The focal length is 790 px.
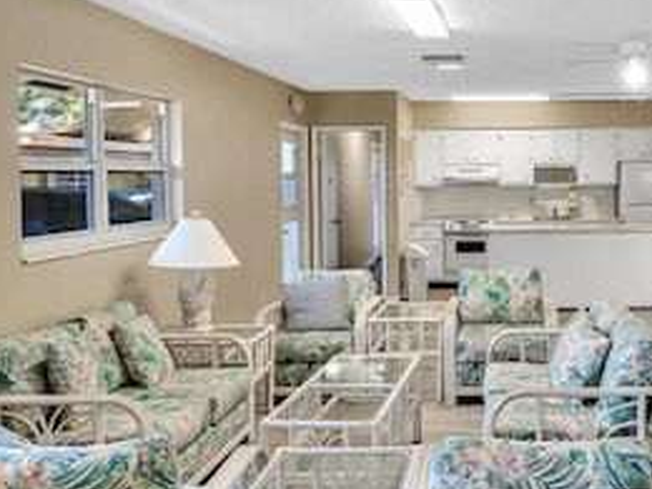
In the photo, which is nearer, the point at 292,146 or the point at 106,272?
the point at 106,272

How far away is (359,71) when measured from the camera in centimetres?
728

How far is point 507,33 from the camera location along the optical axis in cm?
512

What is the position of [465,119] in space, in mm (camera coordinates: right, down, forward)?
(1863, -1675, 10359)

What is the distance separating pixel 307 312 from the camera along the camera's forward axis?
18.1 feet

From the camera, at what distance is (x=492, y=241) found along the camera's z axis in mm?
8403

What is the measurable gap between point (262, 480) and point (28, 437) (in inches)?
51.8

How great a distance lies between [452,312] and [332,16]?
1.99m

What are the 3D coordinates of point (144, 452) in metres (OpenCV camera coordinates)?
(-0.40, 0.48, 2.04)

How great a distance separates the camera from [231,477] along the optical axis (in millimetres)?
2297

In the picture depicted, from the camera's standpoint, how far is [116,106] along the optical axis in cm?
509

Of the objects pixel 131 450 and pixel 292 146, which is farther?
pixel 292 146

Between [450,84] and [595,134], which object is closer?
[450,84]

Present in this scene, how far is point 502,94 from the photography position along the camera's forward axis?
9.16 meters

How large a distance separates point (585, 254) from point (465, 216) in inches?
109

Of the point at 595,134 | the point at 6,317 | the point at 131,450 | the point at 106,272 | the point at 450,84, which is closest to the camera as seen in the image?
the point at 131,450

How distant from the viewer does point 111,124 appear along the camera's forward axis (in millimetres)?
5034

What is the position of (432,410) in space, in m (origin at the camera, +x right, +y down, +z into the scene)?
(0.68, 1.01, 4.93)

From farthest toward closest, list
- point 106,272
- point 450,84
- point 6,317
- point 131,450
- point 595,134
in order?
point 595,134 → point 450,84 → point 106,272 → point 6,317 → point 131,450

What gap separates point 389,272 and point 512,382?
17.1 ft

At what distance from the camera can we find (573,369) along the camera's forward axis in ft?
11.2

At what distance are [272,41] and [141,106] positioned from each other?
0.97m

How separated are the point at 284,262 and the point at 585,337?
513 cm
